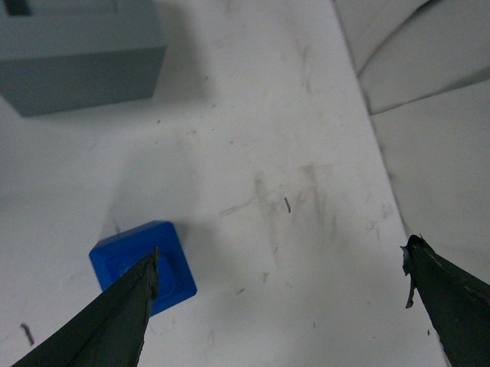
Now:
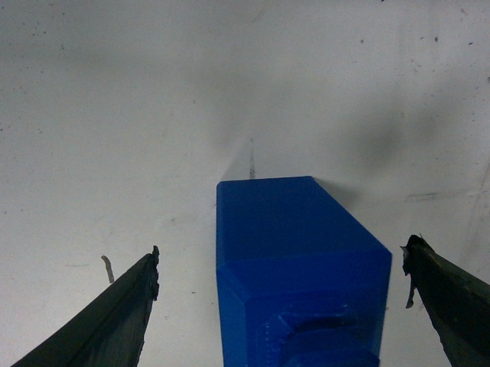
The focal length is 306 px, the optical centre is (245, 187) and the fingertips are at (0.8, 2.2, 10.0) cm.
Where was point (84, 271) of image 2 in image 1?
[6, 343]
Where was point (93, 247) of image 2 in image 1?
[12, 320]
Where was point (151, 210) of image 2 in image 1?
[54, 275]
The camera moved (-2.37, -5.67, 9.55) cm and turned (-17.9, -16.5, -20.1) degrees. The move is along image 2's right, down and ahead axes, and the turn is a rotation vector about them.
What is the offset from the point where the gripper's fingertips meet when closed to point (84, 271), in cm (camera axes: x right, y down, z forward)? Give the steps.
In image 1: (6, 343)
Lens distortion: small
With the camera's turn undone = (6, 343) rotated by (17.9, 16.5, 20.1) degrees = (118, 166)
Shift in y = 166 - 271 = -105 px
Pixels from centre = 166 - 187 = -21 px
Depth = (focal length × move down - pixels from centre × move ahead) / shift = (306 × (-5.67) - (-21) × 9.55) / (-105) = (-1735.02 - (-200.55)) / (-105) = -1534.47 / (-105) = 14.6 cm
Right of the camera = (x - centre x) × depth / focal length = (84 - 245) × 14.6 / 306 = -7.7 cm
Down from the camera = (y - centre y) × depth / focal length = (271 - 187) × 14.6 / 306 = 4.0 cm
From the fingertips = (right, down, depth) - fingertips = (-7.7, 4.0, 14.6) - (0.8, 2.2, 10.0) = (-8.5, 1.8, 4.6) cm
If I closed now, would that point be between the fingertips? no
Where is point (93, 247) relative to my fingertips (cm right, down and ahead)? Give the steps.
In image 1: (12, 320)
Lens distortion: small
With the camera's turn undone = (12, 320) rotated by (17.9, 16.5, 20.1) degrees = (125, 150)
Shift in y = 150 - 247 = -97 px
Pixels from centre = 150 - 187 = -37 px
Depth = (focal length × move down - pixels from centre × move ahead) / shift = (306 × (-5.67) - (-37) × 9.55) / (-97) = (-1735.02 - (-353.35)) / (-97) = -1381.67 / (-97) = 14.2 cm
Right of the camera = (x - centre x) × depth / focal length = (93 - 245) × 14.2 / 306 = -7.1 cm
Down from the camera = (y - centre y) × depth / focal length = (247 - 187) × 14.2 / 306 = 2.8 cm
From the fingertips = (right, down, depth) - fingertips = (-7.1, 2.8, 14.2) - (0.8, 2.2, 10.0) = (-7.9, 0.6, 4.2) cm
If I closed now, would that point be between the fingertips? no
